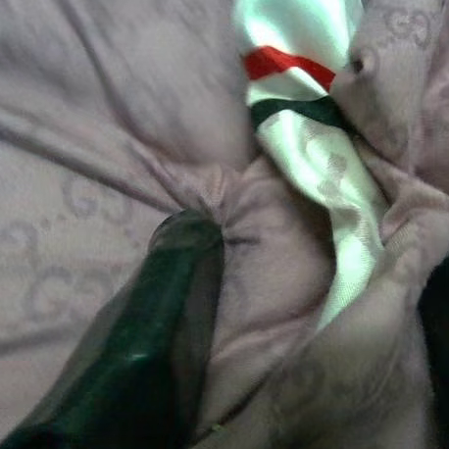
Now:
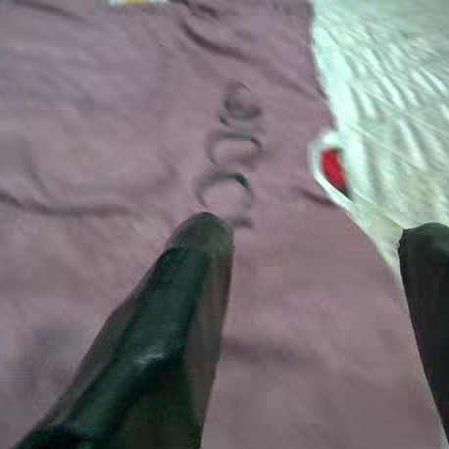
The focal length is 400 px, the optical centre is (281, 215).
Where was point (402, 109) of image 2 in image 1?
out of view
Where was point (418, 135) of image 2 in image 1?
out of view
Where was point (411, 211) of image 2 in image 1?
out of view
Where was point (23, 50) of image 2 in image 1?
out of view
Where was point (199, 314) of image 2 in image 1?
on the gripper
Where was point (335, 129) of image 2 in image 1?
out of view
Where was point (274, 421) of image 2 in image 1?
out of view
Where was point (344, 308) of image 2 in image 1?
out of view
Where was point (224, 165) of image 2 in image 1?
out of view
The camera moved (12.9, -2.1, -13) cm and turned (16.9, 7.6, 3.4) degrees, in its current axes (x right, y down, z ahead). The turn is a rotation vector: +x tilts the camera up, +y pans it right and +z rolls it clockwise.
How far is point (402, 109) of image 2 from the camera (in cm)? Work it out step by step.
Match in image 1: out of view, so can't triangulate
Depth ~ 51.6 cm
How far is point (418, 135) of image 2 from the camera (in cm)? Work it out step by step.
Match in image 1: out of view, so can't triangulate
Depth ~ 46.9 cm
